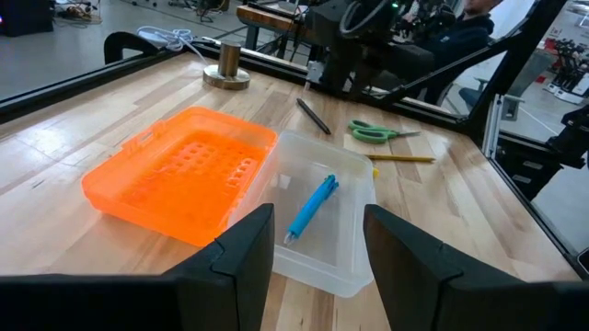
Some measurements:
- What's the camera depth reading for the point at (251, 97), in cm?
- 59.9 cm
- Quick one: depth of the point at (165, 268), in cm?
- 24.5 cm
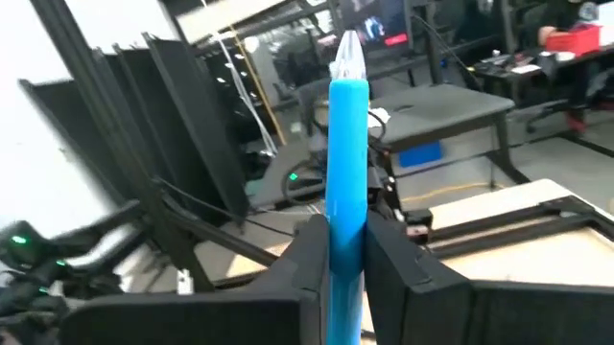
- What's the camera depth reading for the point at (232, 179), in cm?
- 306.6 cm
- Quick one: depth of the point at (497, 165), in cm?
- 260.4 cm
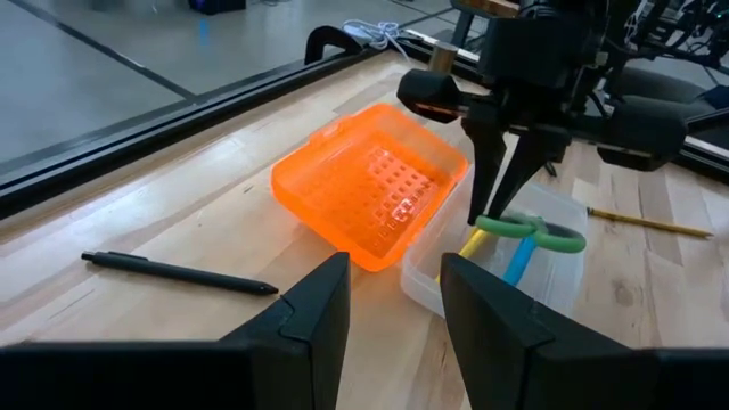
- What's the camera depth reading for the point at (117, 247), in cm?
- 28.7 cm
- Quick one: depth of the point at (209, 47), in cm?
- 282.1 cm
